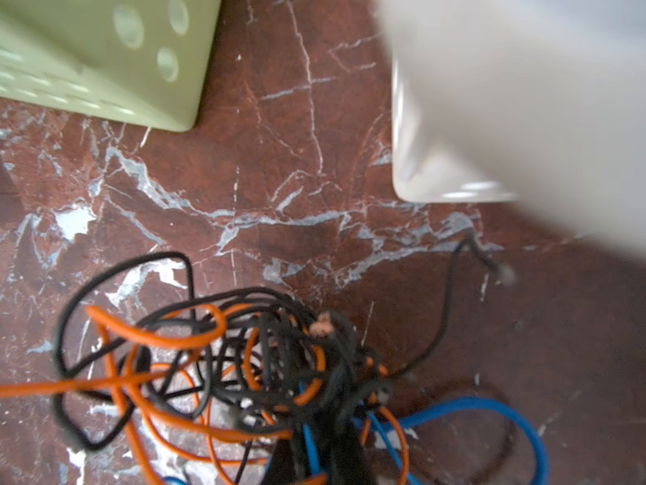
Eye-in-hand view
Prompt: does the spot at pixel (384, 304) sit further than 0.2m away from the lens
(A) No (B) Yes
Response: (A)

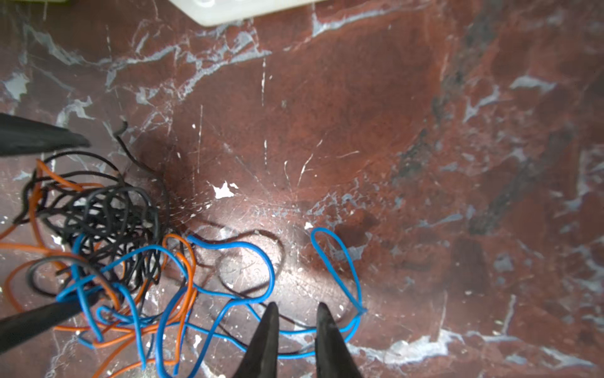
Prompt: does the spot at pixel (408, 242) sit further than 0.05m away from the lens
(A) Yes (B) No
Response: (A)

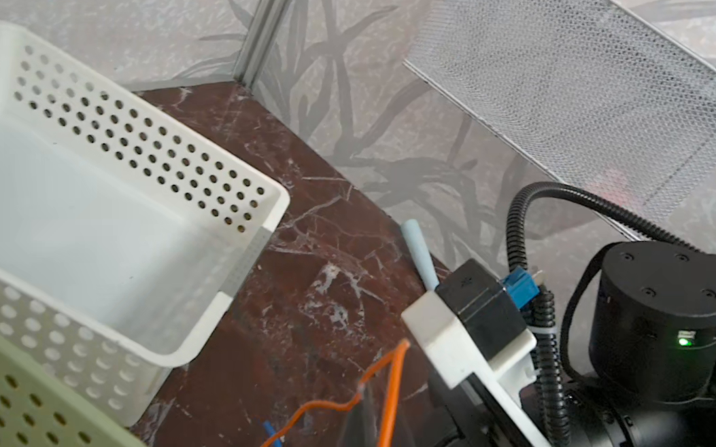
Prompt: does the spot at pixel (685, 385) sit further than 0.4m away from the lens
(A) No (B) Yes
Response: (A)

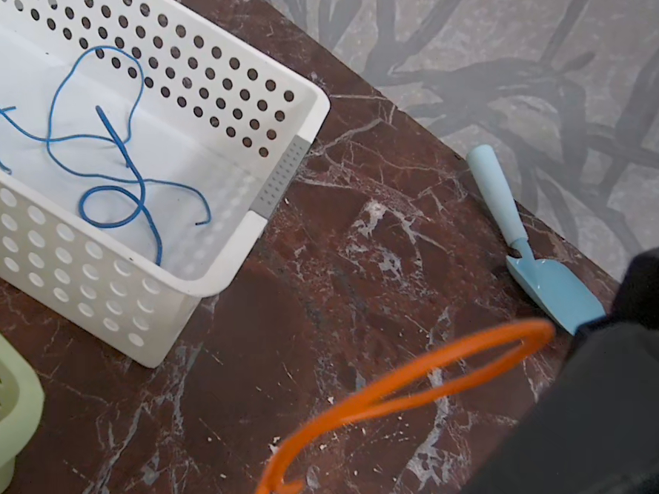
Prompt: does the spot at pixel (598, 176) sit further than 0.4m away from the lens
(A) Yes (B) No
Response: (A)

